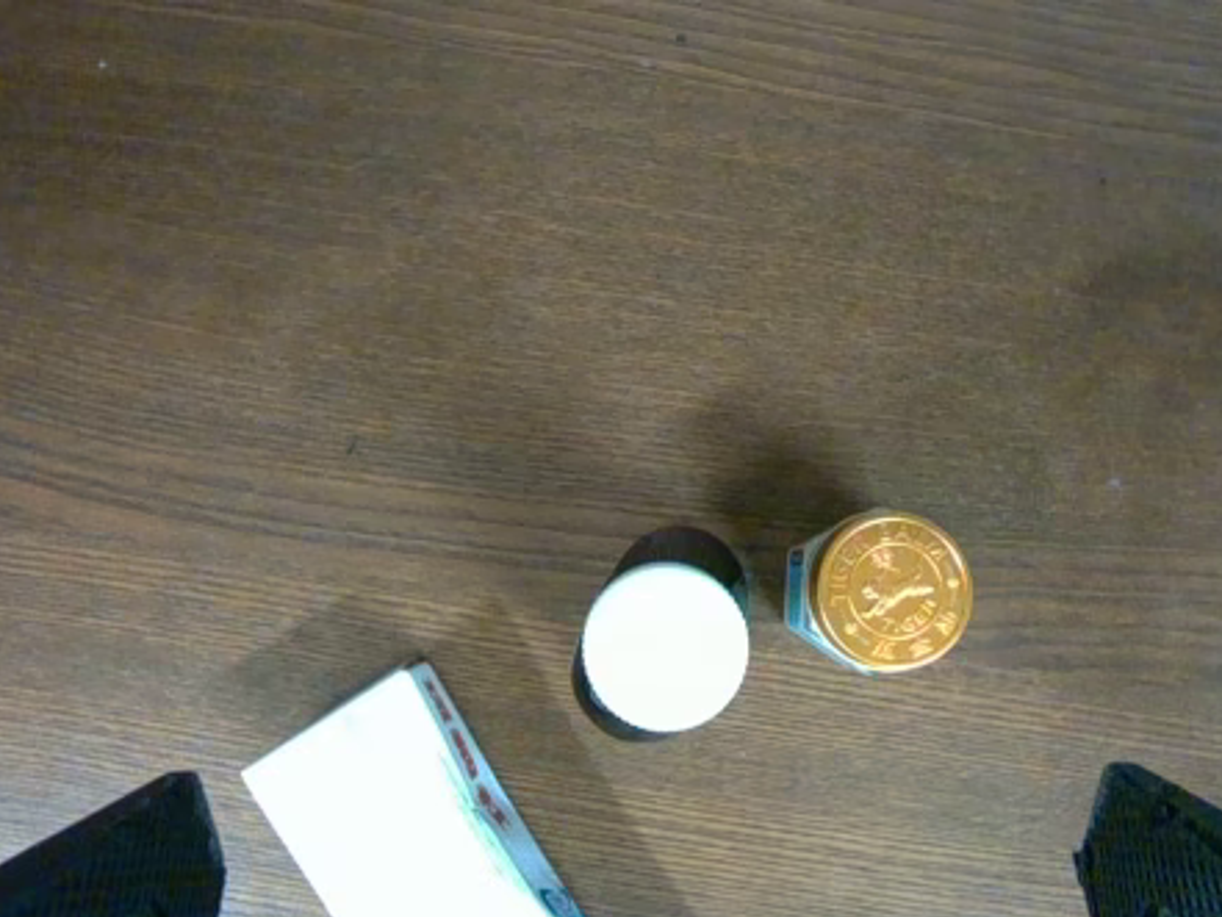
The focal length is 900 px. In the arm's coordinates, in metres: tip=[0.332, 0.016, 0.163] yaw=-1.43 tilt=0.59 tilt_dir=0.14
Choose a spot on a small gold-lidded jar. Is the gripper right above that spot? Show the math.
Small gold-lidded jar: at (879, 588)
Where the gripper would land: (654, 737)
Error right in the picture ≈ 0.055 m
Error up in the picture ≈ 0.030 m
Picture right, in the arm's axes = (cos(yaw), sin(yaw)) = (cos(-1.43), sin(-1.43)) = (0.140, -0.990)
Picture up, in the arm's axes = (-sin(yaw), cos(yaw)) = (0.990, 0.140)
Move = error right × picture right + error up × picture up = 0.055 × (0.140, -0.990) + 0.030 × (0.990, 0.140) = (0.037, -0.050) m
Goal = tip + move = (0.332, 0.016) + (0.037, -0.050) = (0.369, -0.034) m
Distance to move = √(0.037² + (-0.050)²) = 0.062 m
Lined up (within 0.02 m)? 0.062 ≥ 0.02, so no
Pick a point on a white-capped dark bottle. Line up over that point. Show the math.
White-capped dark bottle: at (663, 646)
Where the gripper would land: (654, 737)
Error right in the picture ≈ 0.001 m
Error up in the picture ≈ 0.017 m
Picture right, in the arm's axes = (cos(yaw), sin(yaw)) = (cos(-1.43), sin(-1.43)) = (0.140, -0.990)
Picture up, in the arm's axes = (-sin(yaw), cos(yaw)) = (0.990, 0.140)
Move = error right × picture right + error up × picture up = 0.001 × (0.140, -0.990) + 0.017 × (0.990, 0.140) = (0.017, 0.001) m
Goal = tip + move = (0.332, 0.016) + (0.017, 0.001) = (0.349, 0.017) m
Distance to move = √(0.017² + 0.001²) = 0.017 m
Lined up already (within 0.02 m)? 0.017 < 0.02, so yes
